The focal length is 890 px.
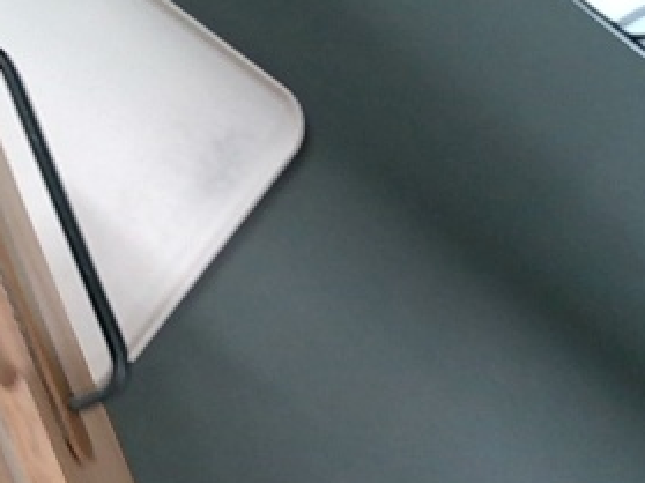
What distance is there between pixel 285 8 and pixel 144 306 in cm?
23.9

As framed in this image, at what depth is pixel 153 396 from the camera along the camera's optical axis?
2.040 ft

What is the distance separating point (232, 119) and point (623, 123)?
0.928 ft

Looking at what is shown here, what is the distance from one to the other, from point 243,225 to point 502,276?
0.618 ft

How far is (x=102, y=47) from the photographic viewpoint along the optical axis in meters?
0.644

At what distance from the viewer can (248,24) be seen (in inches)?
25.65

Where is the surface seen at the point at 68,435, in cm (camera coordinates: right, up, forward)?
(-10.3, -7.8, 35.1)

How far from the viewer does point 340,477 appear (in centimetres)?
62.5

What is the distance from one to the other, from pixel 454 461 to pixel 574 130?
0.830 ft

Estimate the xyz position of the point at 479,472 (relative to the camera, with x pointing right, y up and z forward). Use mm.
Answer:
(110, -164, 631)

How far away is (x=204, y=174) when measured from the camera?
2.098 feet

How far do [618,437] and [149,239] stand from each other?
0.362 metres

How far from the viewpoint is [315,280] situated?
25.07 inches

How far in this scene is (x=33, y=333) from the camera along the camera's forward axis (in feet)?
1.181

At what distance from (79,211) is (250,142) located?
13.2 cm

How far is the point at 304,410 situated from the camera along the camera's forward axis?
24.71 inches

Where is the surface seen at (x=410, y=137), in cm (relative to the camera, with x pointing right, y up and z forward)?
(6.2, 7.5, 65.1)

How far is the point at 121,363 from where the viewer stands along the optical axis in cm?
36.7
